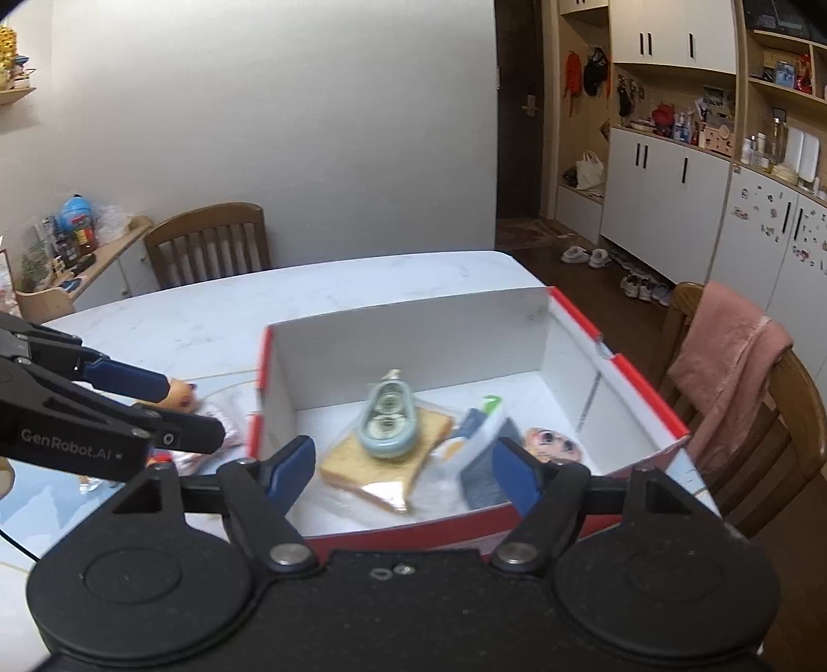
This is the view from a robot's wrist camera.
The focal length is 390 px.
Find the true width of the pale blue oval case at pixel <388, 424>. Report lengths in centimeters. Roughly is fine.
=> 5 centimeters
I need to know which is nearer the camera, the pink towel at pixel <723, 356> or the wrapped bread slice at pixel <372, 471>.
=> The wrapped bread slice
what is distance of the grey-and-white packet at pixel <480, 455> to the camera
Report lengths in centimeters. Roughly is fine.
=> 26 centimeters
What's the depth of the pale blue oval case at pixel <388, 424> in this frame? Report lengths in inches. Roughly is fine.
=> 12 inches
